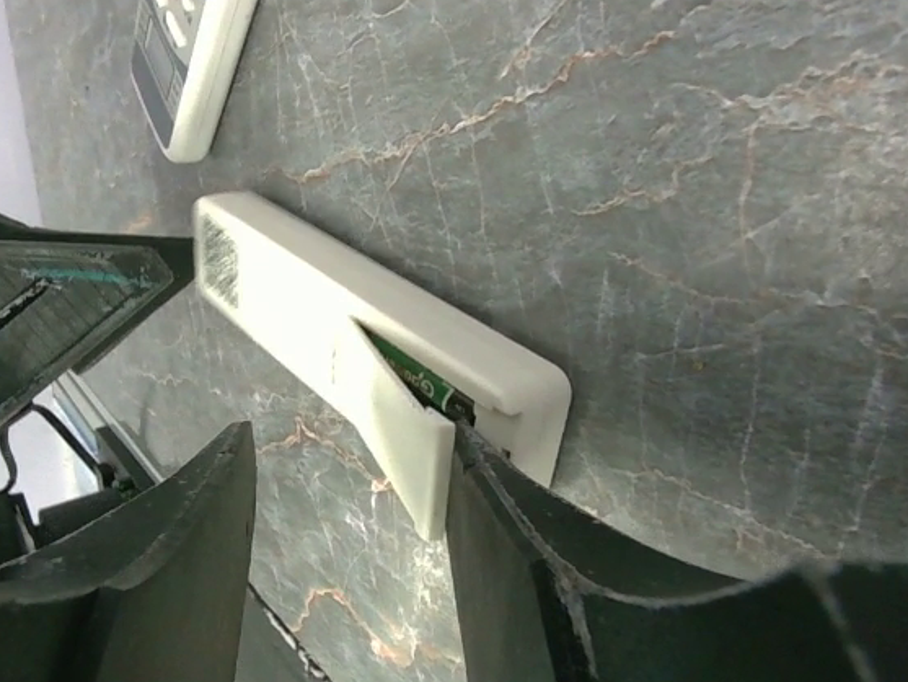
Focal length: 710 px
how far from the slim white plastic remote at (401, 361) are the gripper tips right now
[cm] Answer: Approximately 2.4 centimeters.
